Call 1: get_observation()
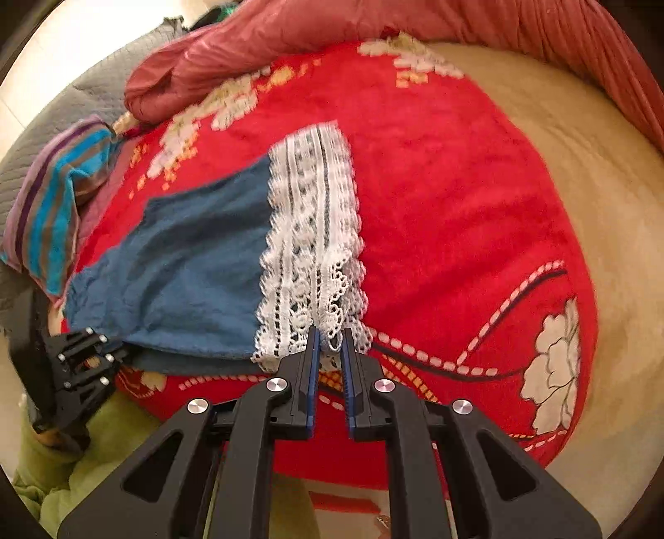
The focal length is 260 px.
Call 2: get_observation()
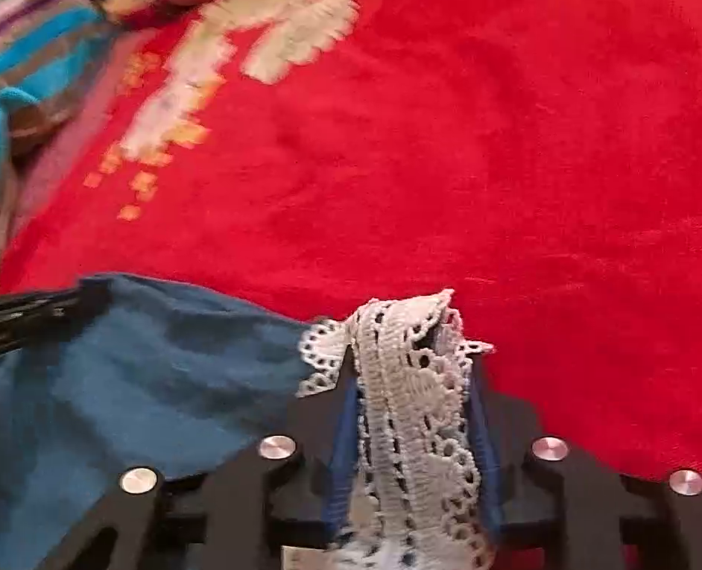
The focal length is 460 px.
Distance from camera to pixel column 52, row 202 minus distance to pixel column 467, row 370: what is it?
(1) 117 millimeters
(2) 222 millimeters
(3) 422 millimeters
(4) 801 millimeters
3
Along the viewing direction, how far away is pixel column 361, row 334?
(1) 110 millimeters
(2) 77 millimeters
1
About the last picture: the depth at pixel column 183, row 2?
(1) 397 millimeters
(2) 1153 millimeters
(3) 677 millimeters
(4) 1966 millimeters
3
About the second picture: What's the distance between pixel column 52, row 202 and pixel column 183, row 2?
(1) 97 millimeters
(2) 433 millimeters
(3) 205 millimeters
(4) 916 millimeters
2
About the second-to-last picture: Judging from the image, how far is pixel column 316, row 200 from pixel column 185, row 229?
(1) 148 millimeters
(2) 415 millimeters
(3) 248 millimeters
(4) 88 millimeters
1
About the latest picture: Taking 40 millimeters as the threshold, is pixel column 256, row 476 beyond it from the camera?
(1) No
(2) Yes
2
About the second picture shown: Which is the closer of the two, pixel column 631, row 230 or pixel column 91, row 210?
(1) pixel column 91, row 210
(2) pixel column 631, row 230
2
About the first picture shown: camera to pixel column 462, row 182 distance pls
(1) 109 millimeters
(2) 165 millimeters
2
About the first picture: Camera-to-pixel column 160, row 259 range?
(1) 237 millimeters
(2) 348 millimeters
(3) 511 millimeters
1
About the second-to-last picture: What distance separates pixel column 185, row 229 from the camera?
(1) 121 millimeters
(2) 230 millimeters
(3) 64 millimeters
2
